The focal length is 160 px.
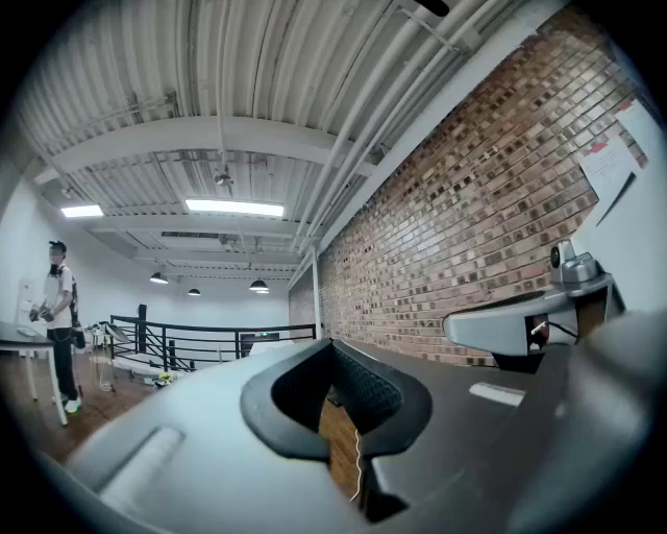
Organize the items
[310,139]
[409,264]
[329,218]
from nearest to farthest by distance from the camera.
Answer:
[409,264] → [310,139] → [329,218]

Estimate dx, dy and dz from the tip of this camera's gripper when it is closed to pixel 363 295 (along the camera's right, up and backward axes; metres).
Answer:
(0.323, -0.300, -1.652)

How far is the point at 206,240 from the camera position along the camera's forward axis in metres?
2.725

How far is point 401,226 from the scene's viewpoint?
4.151 ft

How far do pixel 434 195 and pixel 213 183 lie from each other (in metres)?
2.727

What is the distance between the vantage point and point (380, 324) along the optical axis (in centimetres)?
144.8

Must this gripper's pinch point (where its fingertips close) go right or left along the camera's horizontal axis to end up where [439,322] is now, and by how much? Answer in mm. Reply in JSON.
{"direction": "right", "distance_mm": 681}

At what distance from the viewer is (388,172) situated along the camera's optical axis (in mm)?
1403

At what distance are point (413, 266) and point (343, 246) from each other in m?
1.294

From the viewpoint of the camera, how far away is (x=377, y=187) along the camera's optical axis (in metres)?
1.561

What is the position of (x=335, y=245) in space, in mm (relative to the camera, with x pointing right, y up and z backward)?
(14, 320, -2594)

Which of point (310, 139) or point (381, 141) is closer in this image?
point (310, 139)

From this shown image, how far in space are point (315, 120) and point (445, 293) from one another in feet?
6.465

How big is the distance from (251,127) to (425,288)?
79.85 inches

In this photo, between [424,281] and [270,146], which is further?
[270,146]

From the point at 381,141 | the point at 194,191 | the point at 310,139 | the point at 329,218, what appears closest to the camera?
the point at 310,139

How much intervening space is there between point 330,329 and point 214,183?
2978mm

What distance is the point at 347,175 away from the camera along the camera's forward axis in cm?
168.0

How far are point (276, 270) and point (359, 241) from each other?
167.85 inches

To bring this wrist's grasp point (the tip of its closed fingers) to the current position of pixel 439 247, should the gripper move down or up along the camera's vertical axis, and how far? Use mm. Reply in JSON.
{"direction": "up", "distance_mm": 168}

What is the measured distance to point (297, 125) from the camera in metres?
1.306

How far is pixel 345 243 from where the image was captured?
2.254 m

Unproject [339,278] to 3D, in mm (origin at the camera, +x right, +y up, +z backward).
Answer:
(76, -217, -2393)

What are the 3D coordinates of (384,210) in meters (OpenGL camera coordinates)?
(0.494, 0.543, -1.478)

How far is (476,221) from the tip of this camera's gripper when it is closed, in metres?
1.035

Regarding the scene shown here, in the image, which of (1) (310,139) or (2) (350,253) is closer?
(1) (310,139)

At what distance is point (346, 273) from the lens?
2176 mm
